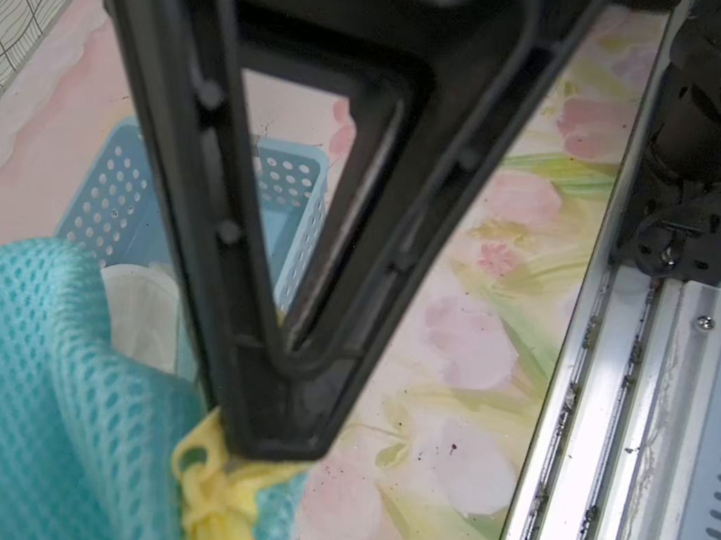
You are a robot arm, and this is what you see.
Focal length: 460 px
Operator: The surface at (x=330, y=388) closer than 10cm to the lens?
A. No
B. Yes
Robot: B.
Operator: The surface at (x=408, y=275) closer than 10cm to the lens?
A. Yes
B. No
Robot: A.
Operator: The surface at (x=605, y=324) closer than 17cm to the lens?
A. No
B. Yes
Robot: A.
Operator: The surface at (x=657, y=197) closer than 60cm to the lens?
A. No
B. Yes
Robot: B.
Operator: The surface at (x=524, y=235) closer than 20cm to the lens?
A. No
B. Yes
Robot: A.
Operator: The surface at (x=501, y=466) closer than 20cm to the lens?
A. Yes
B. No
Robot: B.
